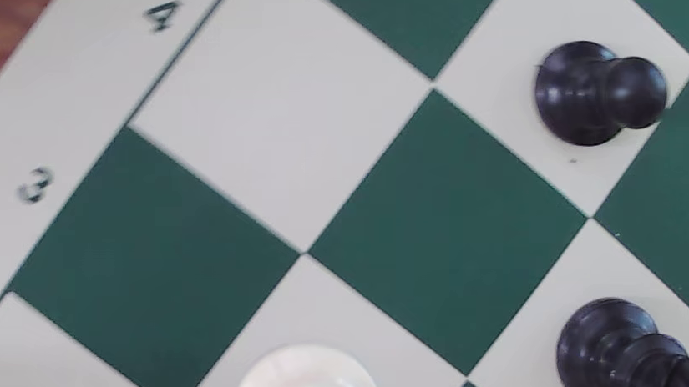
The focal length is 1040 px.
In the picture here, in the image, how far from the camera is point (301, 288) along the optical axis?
0.178 m

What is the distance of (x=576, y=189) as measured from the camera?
0.597 ft

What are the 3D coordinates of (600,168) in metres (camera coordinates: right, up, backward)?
(0.046, 0.005, -0.182)

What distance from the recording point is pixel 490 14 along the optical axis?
176mm

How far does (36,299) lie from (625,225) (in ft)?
0.349

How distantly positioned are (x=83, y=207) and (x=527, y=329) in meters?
0.082

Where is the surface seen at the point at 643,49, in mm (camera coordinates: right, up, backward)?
(55, 27, -181)

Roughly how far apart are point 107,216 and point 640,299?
3.88 inches

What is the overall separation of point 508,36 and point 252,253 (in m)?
0.059

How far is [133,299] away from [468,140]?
0.064 meters

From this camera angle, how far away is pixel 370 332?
0.591 ft

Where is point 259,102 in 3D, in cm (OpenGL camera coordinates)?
(-1.4, 1.5, -17.3)

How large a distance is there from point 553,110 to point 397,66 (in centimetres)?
2.8

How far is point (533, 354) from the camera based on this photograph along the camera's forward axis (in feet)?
0.606

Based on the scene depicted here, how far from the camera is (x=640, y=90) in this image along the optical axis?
0.497 ft

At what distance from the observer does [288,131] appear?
0.572 feet

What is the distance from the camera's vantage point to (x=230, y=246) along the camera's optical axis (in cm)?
17.5

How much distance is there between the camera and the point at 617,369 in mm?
165
